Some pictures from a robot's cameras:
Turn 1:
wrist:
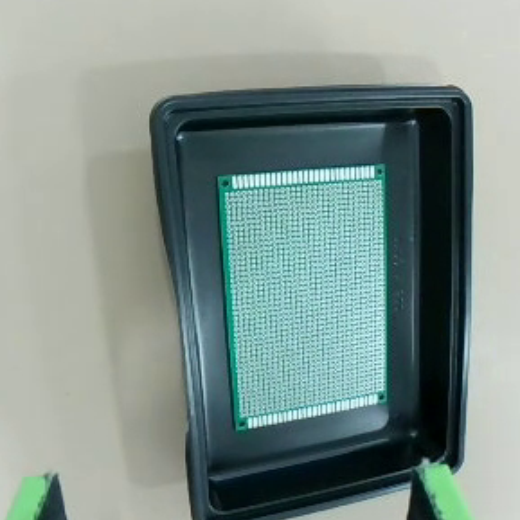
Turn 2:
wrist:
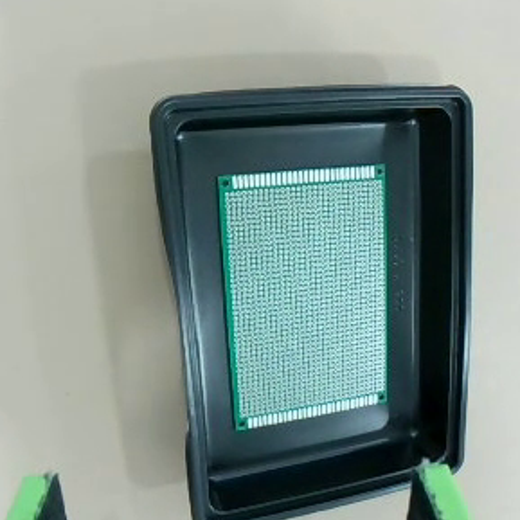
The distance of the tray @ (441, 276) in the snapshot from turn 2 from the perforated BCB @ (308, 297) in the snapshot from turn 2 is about 63mm.
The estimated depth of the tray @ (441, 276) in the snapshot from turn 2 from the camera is 290mm.
